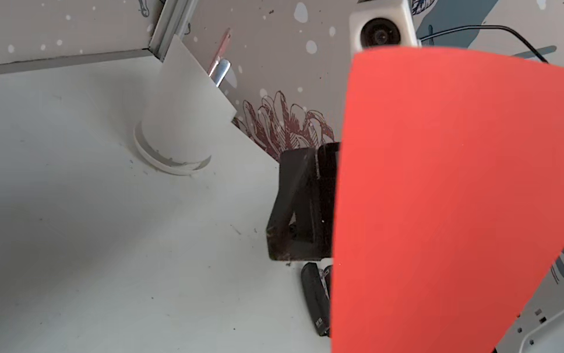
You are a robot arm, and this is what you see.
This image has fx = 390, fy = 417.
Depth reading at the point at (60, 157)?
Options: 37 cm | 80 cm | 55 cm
55 cm
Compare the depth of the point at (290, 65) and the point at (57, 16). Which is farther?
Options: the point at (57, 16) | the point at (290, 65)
the point at (290, 65)
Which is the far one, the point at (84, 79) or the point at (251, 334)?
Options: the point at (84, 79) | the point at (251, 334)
the point at (84, 79)
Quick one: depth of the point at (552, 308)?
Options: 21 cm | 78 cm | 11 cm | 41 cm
41 cm
